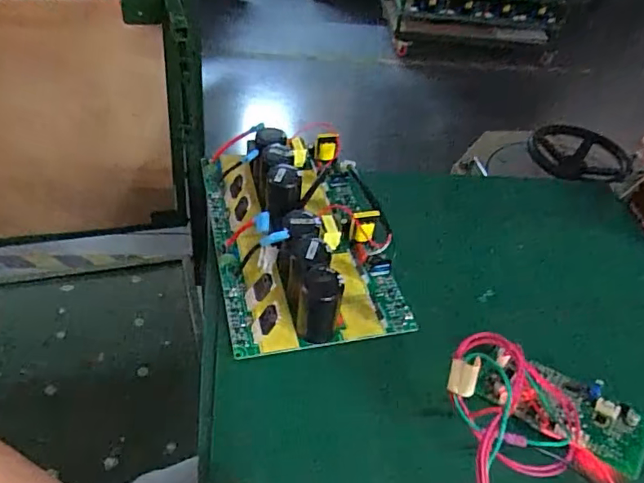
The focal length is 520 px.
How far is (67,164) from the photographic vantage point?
0.905 meters

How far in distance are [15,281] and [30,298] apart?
0.215 ft

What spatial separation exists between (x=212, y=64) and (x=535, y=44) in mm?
1559

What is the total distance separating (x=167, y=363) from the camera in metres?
1.009

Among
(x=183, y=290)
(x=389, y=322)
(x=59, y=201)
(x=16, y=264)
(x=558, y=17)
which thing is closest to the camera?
(x=389, y=322)

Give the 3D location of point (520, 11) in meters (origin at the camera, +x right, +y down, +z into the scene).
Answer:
(0.901, -1.049, 2.386)

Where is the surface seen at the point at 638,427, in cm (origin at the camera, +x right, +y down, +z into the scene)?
(19.9, 11.7, 33.2)

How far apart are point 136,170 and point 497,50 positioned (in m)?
2.132

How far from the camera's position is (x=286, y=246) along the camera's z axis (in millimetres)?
406

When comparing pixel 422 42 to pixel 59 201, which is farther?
pixel 422 42

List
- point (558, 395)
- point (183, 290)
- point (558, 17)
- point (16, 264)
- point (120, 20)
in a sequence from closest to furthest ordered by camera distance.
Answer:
point (558, 395) → point (120, 20) → point (183, 290) → point (16, 264) → point (558, 17)

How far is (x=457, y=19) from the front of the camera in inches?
96.92

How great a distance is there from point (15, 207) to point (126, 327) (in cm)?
31.7

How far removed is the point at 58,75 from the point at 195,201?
38.9 centimetres

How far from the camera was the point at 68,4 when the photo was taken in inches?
28.14

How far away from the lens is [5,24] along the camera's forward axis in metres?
0.706

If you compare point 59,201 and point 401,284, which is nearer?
point 401,284

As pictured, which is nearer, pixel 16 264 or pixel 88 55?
pixel 88 55

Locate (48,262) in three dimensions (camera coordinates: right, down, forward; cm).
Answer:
(-78.2, 6.0, 145.5)

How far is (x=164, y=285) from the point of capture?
1.142 m

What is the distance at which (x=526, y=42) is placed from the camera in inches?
98.76

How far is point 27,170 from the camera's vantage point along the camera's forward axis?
0.889m

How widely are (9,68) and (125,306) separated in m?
0.528
